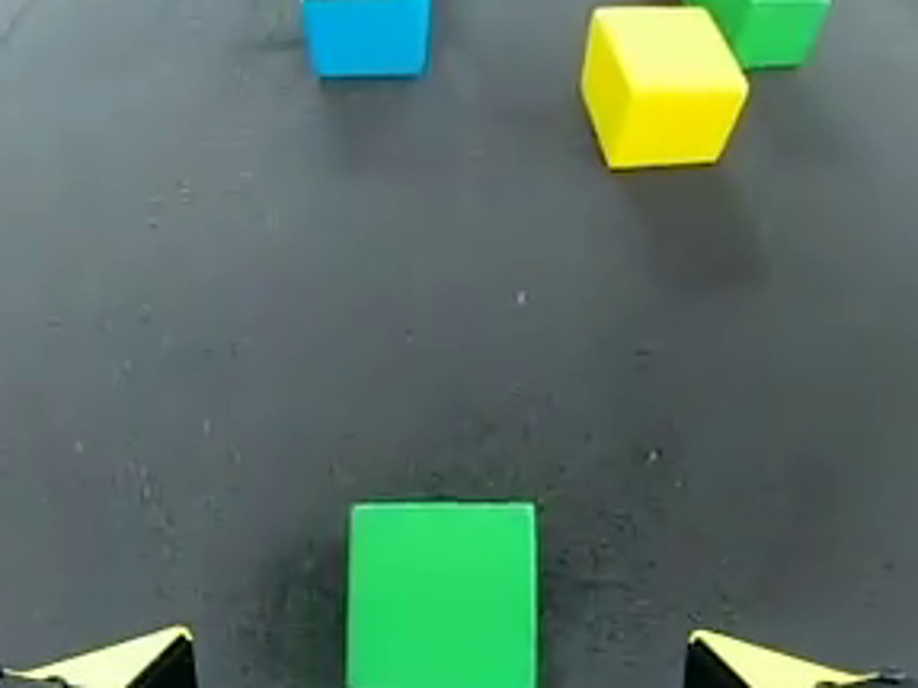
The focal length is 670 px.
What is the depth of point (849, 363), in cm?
14.3
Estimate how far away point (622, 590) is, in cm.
13.1
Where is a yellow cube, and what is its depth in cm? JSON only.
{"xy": [666, 84], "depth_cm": 13.5}
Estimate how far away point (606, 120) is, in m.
0.156
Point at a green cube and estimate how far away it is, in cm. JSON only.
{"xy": [439, 571], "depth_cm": 10.8}
